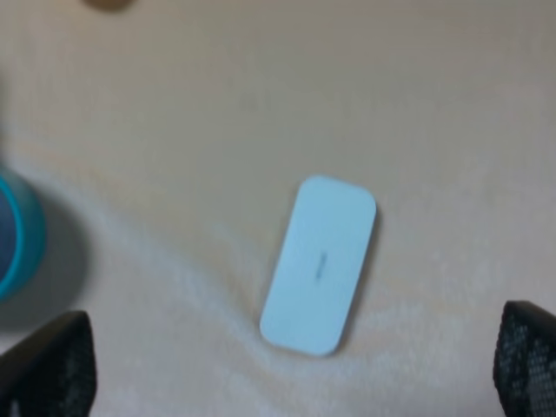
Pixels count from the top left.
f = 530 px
**Question:** How far is the flat white box at x=321, y=265 from me, looking through this camera? [centimeters]
**Answer:** About 38.9 centimeters

**Question:** Checking: how far is the spot at pixel x=126, y=240 from my camera right now? [centimeters]
**Answer:** About 39.5 centimeters

**Question:** how far apart the flat white box at x=321, y=265 and the spot at pixel x=324, y=120
[centimeters]
**Answer:** About 11.5 centimeters

**Question:** How far away does the spot at pixel x=324, y=120 sit from the point where this was shot? [centimeters]
**Answer:** About 41.7 centimeters

